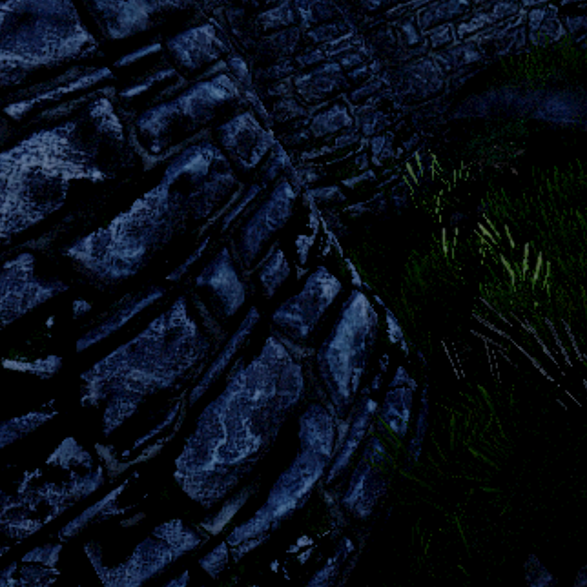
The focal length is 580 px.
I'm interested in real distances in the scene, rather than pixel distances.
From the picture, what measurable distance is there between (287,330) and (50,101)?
89.3 inches

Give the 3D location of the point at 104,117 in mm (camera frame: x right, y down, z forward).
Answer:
(-1073, -1050, 3551)

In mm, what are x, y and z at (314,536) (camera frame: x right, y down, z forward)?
(194, 1572, 4245)

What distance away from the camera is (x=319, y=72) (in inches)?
359

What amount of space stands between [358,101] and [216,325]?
6339 mm

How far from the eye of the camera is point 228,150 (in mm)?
4358

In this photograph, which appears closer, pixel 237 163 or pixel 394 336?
pixel 237 163

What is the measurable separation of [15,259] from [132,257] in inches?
21.7

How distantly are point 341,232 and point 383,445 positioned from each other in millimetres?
5641

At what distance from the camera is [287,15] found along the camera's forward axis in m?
9.05

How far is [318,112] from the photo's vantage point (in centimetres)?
929

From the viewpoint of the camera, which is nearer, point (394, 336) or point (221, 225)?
point (221, 225)

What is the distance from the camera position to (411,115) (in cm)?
1004

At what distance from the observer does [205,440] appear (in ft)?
13.0

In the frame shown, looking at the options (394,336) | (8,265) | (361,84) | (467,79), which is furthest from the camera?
(467,79)

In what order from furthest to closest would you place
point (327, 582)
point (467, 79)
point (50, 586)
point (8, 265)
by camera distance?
point (467, 79) > point (327, 582) > point (50, 586) > point (8, 265)

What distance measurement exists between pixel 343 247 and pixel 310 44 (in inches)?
133

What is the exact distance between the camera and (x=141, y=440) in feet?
12.5

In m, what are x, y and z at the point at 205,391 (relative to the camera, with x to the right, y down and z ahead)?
(-0.50, 0.57, 3.94)

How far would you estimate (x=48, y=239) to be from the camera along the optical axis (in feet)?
11.2

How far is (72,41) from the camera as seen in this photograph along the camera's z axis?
3.42 metres

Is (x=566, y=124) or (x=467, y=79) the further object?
(x=467, y=79)

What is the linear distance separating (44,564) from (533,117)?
9319 millimetres
